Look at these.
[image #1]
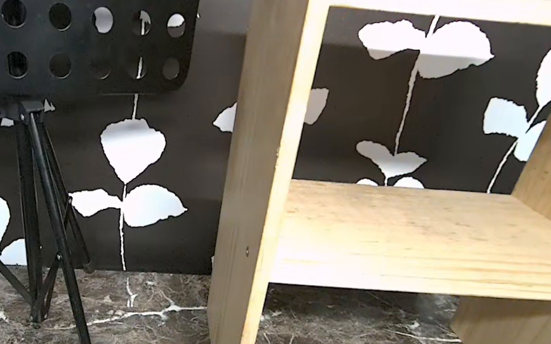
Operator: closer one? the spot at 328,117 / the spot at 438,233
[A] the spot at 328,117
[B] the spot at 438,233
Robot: B
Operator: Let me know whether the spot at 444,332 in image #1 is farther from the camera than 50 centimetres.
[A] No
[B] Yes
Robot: B
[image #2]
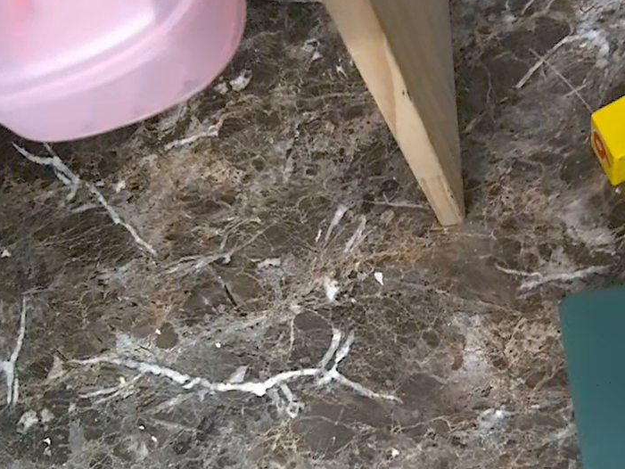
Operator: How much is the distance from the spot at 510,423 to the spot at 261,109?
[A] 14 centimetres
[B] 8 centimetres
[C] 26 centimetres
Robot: C
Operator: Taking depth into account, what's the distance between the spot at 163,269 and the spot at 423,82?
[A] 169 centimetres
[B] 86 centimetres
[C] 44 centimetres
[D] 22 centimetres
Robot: D
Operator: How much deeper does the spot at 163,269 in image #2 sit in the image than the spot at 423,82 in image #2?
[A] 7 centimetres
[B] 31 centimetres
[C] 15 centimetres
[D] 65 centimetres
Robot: C
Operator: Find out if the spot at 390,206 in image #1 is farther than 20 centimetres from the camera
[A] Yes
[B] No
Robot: A
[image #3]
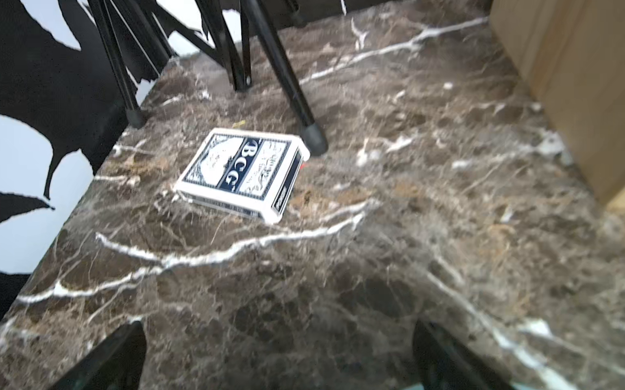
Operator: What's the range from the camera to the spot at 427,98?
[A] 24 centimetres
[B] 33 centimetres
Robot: A
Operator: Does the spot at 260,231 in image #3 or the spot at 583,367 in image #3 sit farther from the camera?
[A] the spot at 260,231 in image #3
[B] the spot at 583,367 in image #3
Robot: A
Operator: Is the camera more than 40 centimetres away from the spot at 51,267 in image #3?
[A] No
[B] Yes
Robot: A
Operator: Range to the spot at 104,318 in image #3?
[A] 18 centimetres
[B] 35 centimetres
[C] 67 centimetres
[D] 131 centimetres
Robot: A
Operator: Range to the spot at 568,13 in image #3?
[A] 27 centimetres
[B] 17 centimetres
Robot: B
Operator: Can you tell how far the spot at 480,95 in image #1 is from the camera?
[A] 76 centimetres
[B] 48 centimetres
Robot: A
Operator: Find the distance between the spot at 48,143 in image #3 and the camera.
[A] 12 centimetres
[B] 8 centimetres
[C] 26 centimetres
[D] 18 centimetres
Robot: C
